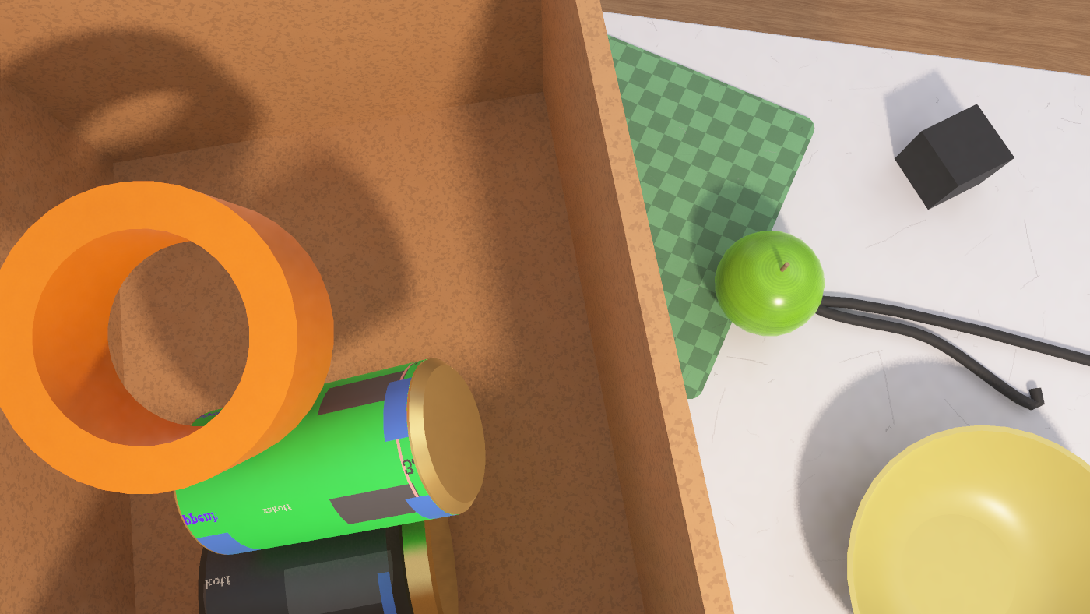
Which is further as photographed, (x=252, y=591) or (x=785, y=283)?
(x=785, y=283)

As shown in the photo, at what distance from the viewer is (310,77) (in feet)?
1.52

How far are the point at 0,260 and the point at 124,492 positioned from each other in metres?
0.18

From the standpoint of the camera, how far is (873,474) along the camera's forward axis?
47.1 cm

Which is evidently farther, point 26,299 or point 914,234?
point 914,234

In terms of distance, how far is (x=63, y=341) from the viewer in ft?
0.97

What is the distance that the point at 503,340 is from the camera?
48.7 centimetres

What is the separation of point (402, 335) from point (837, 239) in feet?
0.92

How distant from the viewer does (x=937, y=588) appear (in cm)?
45.1

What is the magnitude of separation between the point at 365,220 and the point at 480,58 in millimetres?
124

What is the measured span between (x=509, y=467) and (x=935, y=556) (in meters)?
0.25

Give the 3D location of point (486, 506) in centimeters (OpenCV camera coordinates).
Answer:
(-3.4, 11.6, 46.3)

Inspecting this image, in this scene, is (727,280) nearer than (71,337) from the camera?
No

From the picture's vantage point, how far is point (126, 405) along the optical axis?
12.50 inches

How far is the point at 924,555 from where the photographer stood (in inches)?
17.95

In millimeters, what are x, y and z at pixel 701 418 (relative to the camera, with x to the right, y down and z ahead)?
(94, 66, 480)

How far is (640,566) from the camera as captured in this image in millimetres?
428
